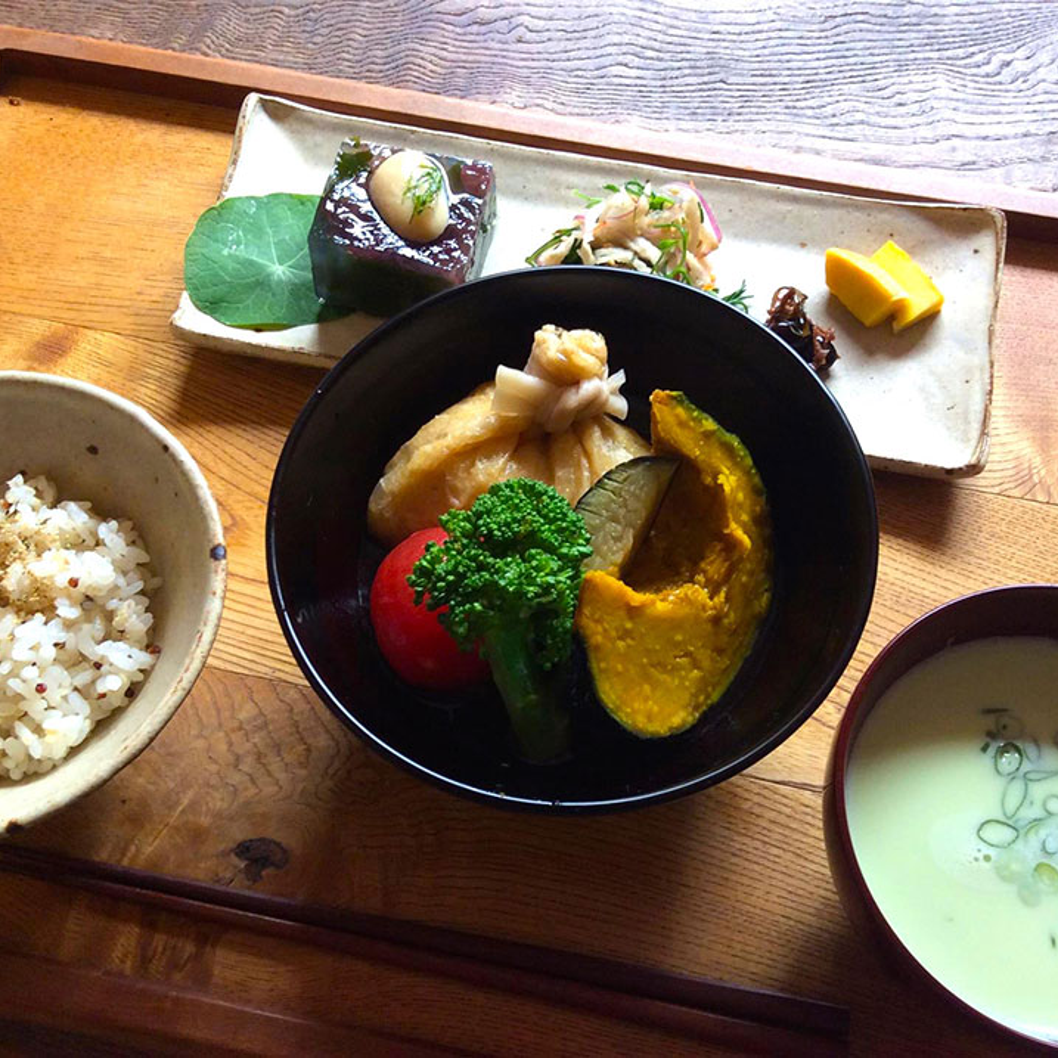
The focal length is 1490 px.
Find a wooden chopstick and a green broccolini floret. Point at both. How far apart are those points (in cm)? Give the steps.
Wooden chopstick: at (477, 961), depth ≈ 39.5 cm
Green broccolini floret: at (512, 596), depth ≈ 35.3 cm
Gap across the image ≈ 9.9 cm
Depth gap = 39.5 - 35.3 = 4.2 cm
Distance = sqrt(gap across the image^2 + depth gap^2) = sqrt(9.9^2 + 4.2^2) = 10.8 cm
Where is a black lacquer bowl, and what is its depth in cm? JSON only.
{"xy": [648, 360], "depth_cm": 41.5}
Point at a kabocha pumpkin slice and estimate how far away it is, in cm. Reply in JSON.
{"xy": [683, 582], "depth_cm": 38.1}
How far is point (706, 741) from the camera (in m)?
0.379
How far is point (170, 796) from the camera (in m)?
0.412
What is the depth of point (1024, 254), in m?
0.494
